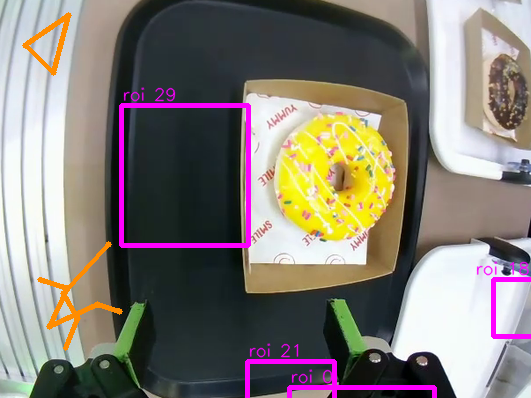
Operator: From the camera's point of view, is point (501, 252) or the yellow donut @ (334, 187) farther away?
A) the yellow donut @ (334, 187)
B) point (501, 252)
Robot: B
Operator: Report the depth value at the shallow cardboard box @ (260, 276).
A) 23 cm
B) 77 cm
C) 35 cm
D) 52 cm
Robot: A
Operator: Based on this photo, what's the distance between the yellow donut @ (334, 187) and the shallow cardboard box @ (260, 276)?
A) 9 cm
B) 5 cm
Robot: A
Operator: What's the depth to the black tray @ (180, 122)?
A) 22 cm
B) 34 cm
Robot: A
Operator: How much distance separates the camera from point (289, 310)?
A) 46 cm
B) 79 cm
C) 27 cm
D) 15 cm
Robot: C
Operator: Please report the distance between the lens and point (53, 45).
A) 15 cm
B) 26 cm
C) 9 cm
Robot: B
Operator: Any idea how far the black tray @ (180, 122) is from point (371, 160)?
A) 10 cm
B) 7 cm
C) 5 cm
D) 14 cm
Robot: D
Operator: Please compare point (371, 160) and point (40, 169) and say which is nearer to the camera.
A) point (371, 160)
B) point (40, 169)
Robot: A
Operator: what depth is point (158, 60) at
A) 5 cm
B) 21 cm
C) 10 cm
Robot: B
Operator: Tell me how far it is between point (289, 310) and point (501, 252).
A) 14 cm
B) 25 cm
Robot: B
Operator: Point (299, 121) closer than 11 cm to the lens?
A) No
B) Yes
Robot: A
